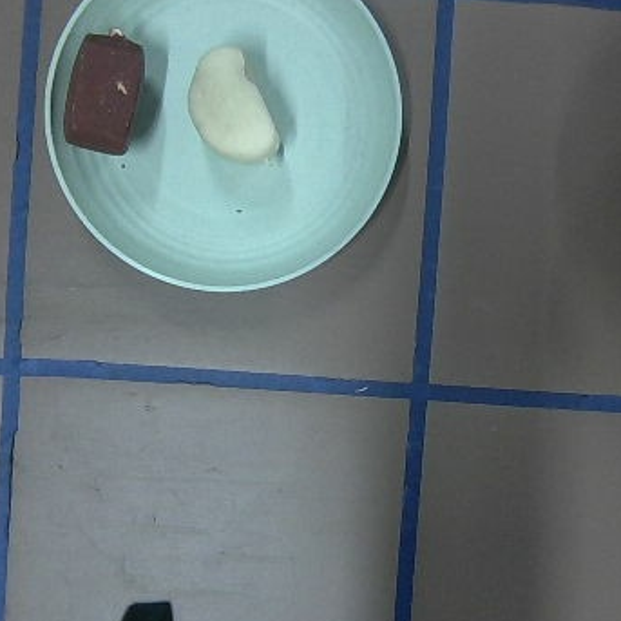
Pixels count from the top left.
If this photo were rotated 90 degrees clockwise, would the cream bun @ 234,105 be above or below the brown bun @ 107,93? Below
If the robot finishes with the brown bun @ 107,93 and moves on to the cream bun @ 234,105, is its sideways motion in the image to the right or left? Right
